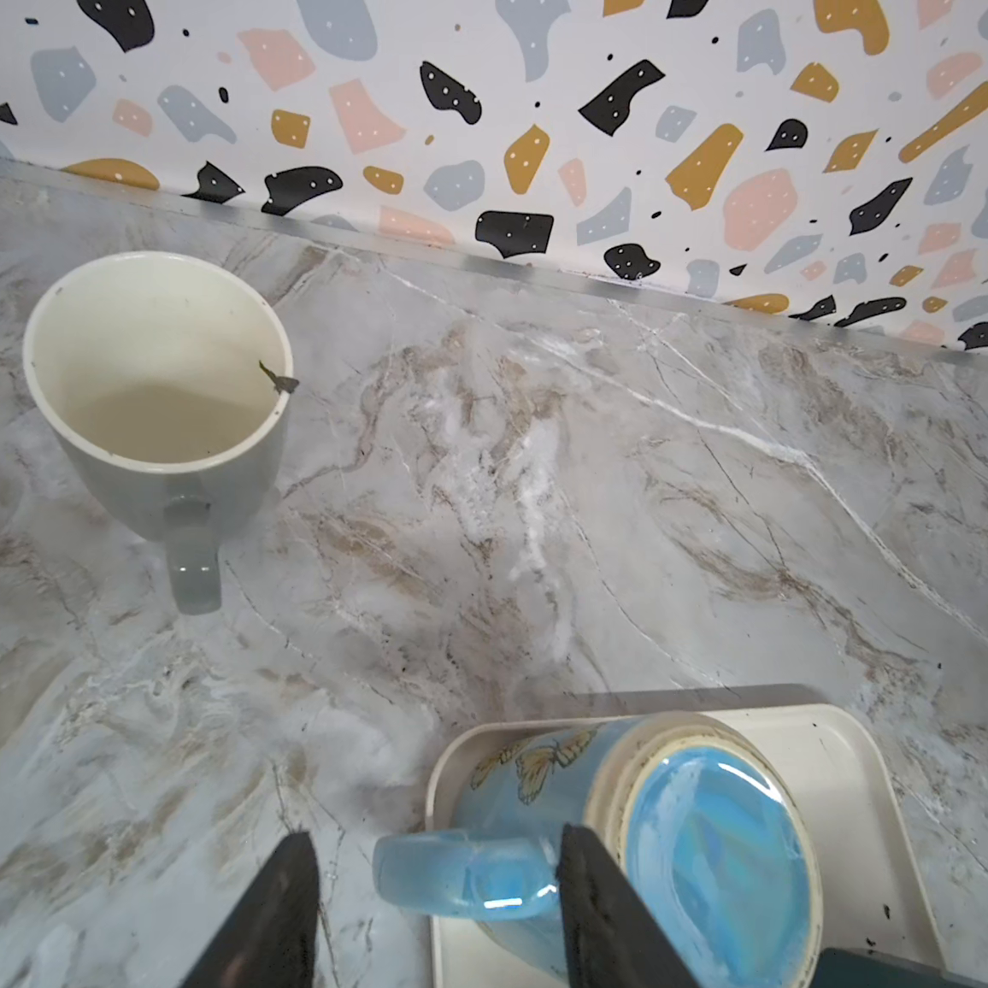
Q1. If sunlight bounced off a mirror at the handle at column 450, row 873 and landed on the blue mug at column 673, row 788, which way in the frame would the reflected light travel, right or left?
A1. right

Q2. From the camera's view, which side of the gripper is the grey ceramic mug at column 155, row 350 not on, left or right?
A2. right

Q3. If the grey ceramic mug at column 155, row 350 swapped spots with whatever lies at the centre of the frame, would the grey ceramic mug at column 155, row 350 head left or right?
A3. right

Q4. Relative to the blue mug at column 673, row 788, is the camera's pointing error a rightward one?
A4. no

